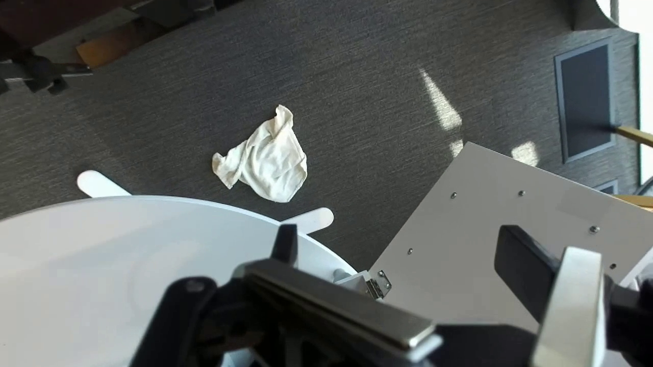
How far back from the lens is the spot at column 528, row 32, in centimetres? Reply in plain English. Looking through the camera, the spot at column 528, row 32 is about 138.8 centimetres away.
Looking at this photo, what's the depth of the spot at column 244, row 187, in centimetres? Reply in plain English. From where the picture was taken, the spot at column 244, row 187 is about 136.9 centimetres away.
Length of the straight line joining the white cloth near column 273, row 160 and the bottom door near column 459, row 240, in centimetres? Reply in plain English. The white cloth near column 273, row 160 and the bottom door near column 459, row 240 sit about 95.1 centimetres from each other.
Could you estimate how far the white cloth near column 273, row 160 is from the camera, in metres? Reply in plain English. Seen from the camera, the white cloth near column 273, row 160 lies at a depth of 1.336 metres.
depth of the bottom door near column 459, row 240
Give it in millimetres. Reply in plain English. Relative to the camera, the bottom door near column 459, row 240 sits at a depth of 469 millimetres.
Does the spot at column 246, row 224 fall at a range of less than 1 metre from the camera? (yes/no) Yes
